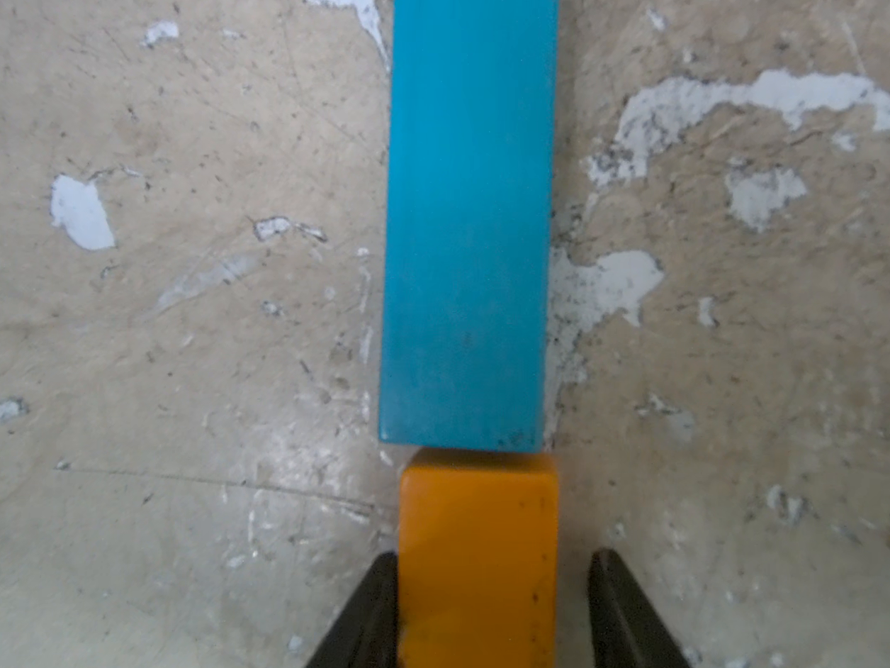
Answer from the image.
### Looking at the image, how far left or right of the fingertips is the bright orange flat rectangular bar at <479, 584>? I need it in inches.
left by 0.1

